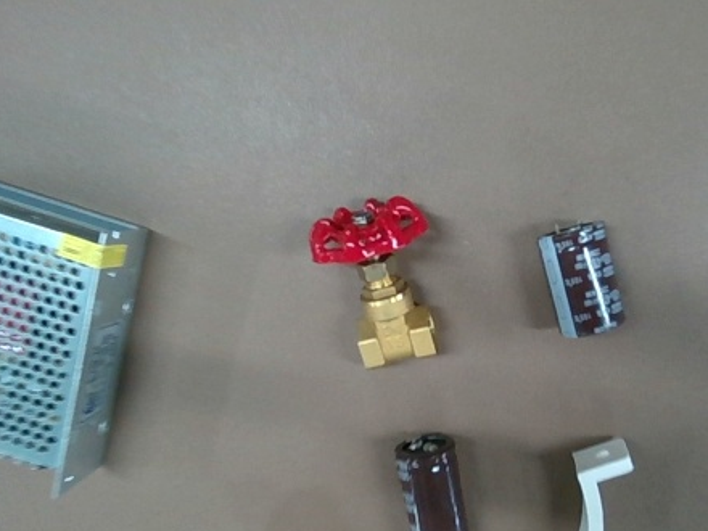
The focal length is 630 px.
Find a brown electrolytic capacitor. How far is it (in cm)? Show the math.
Pixel: (427, 462)
Edges: (407, 508), (462, 498)
Size in pixels = sqrt((462 - 407)**2 + (508 - 498)**2) = 56 px
True size ~ 2.7 cm
Depth = focal length * true size / size in pixels = 630 * 2.7 / 56 = 30.4 cm
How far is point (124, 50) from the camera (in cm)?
28.4
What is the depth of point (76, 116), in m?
0.291
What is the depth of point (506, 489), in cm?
31.8
